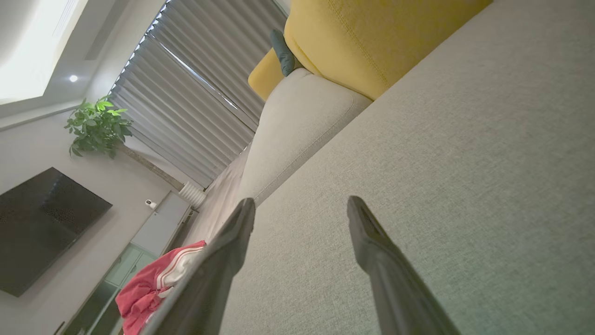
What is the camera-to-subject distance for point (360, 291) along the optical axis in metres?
0.186

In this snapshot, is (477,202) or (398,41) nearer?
(477,202)

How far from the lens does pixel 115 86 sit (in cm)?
335.8

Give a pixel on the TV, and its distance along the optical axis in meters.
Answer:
[41,223], 1.983 meters

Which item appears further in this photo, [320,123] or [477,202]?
[320,123]

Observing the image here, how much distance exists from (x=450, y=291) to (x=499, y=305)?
25mm

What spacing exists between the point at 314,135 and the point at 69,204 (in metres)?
2.916

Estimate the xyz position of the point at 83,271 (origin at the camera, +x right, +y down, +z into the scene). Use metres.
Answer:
(-2.018, 0.798, 2.081)

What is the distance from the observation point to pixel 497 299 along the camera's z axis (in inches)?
4.89

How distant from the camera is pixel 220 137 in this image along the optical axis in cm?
385.1

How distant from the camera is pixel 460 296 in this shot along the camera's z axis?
0.138m

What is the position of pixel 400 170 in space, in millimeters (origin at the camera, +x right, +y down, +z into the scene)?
(105, -16, 233)

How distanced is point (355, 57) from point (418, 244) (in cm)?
49.0

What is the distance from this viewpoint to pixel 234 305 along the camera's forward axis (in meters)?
0.300

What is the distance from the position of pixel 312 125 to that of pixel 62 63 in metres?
3.764

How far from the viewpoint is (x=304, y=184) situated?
38.0cm

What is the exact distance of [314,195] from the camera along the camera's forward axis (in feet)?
1.073

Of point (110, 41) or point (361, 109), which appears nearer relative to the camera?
point (361, 109)
